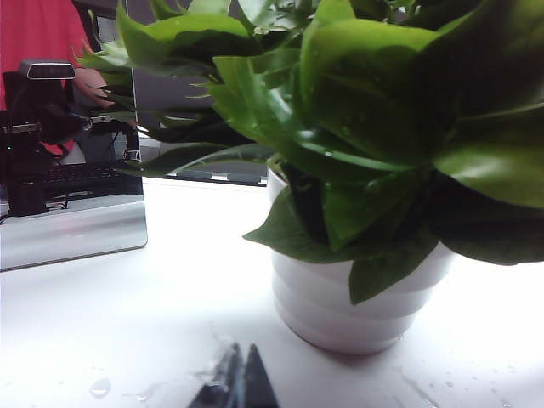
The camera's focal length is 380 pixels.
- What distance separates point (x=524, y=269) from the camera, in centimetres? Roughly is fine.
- 42 centimetres
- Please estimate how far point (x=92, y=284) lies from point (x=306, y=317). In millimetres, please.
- 190 millimetres
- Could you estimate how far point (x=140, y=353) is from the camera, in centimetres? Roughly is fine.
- 28 centimetres
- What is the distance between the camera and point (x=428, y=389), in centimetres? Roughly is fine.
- 28 centimetres
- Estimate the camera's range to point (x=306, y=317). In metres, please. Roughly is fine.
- 0.30 metres
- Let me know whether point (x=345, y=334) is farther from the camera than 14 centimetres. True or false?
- True
